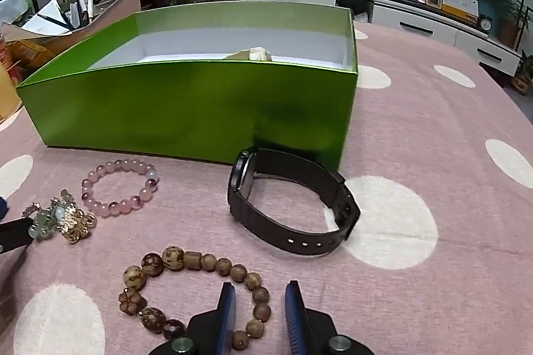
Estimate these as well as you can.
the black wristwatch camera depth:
6.6 in
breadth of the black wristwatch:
2.6 in
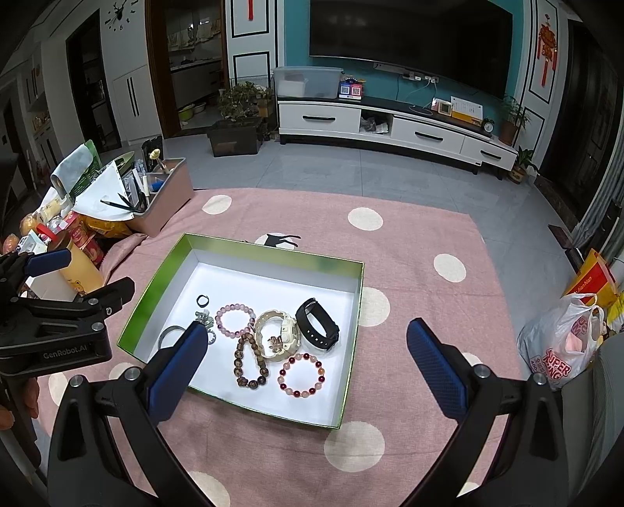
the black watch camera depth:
12.8 in
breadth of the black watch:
2.5 in
